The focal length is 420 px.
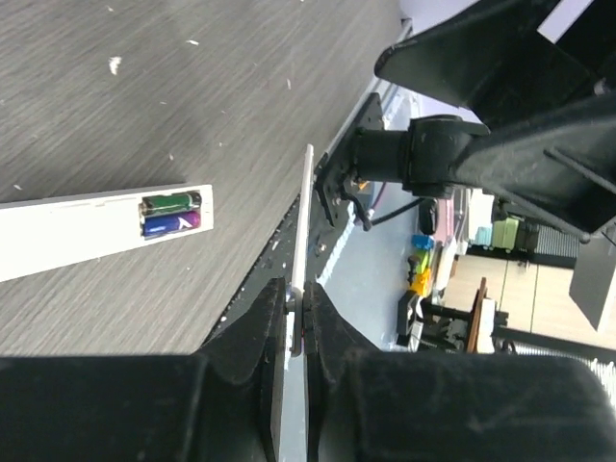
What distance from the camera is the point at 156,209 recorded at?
0.756 ft

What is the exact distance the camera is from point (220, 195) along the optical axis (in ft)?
1.02

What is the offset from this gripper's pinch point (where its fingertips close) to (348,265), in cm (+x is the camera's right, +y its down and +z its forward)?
(6.1, 2.7, 41.0)

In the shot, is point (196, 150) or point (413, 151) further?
point (413, 151)

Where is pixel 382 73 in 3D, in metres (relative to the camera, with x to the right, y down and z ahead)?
(0.037, -0.077, 0.205)

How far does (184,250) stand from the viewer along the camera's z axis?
0.933ft

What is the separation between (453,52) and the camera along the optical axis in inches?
8.22

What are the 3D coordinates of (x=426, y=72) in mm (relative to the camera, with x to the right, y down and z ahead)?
(60, -81, 213)

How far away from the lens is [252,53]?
0.33 metres

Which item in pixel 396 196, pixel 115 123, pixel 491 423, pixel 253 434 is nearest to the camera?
pixel 491 423

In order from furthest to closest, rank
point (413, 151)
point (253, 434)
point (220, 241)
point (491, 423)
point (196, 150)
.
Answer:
point (413, 151)
point (220, 241)
point (196, 150)
point (253, 434)
point (491, 423)

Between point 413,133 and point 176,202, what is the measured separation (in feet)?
1.02

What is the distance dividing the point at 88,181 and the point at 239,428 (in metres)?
0.20

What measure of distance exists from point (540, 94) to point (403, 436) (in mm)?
228

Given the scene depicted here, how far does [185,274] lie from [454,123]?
31.5 cm

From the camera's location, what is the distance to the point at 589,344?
3.73 m

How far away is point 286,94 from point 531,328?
425.8 centimetres

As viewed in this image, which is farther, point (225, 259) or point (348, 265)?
point (348, 265)

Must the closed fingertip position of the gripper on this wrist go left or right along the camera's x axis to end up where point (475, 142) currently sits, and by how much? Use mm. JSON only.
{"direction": "right", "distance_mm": 69}

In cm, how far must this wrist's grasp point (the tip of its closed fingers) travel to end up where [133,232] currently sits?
11.1

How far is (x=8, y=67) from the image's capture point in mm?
175

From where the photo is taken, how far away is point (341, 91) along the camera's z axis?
1.577 feet

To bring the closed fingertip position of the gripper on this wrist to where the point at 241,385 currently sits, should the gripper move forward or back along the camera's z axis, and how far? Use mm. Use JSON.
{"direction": "back", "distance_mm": 100}

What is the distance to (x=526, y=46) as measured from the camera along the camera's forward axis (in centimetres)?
21.8

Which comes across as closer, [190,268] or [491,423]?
[491,423]

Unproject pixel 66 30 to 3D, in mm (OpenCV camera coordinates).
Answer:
(-116, -97, 196)

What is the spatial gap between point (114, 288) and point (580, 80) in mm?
266
